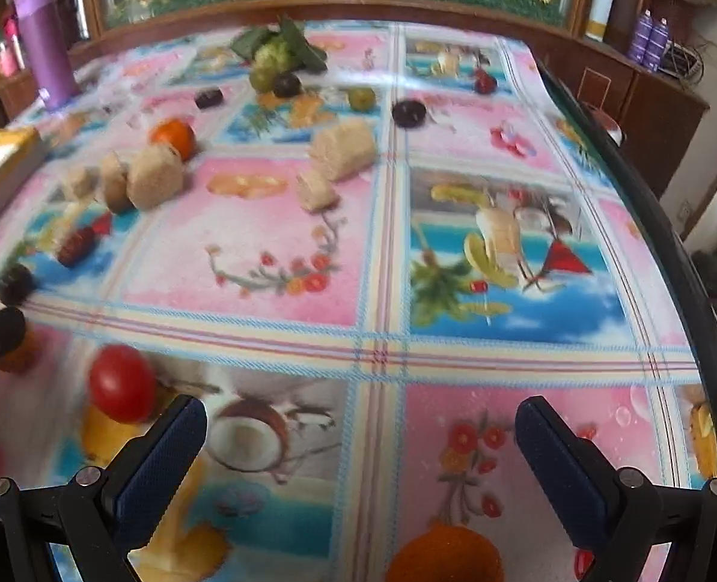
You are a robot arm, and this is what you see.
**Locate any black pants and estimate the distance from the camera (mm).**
I don't see any black pants in this image.

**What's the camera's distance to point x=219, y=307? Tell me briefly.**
162 millimetres.

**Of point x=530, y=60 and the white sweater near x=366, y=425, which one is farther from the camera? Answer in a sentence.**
I can't spot any white sweater.

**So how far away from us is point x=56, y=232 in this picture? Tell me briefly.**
195 millimetres.

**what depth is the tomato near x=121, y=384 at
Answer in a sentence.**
The camera is 113 millimetres from the tomato near x=121, y=384.

